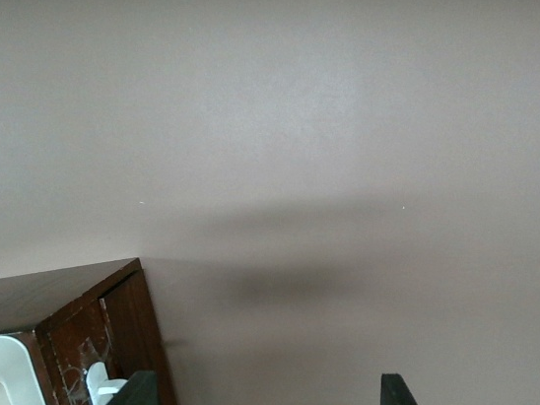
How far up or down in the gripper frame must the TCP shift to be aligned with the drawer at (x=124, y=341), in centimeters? The TCP, moving up or down in the gripper's own frame to center on the drawer at (x=124, y=341), needs to go 10.6 centimeters down.
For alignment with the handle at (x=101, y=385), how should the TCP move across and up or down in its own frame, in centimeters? Aligning the claw with the handle at (x=101, y=385) in the gripper frame takes 16.9 centimeters left and 11.9 centimeters down.
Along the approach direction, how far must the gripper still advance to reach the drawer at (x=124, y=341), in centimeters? Ignoring sideways offset, the drawer at (x=124, y=341) is ahead of the fingertips along the gripper's axis by 25.1 centimeters.
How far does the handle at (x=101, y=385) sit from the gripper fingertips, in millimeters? The Euclidean distance from the gripper fingertips to the handle at (x=101, y=385) is 274 millimeters.
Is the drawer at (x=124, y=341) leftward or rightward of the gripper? Aligning the TCP with the drawer at (x=124, y=341) requires a shift to the left.
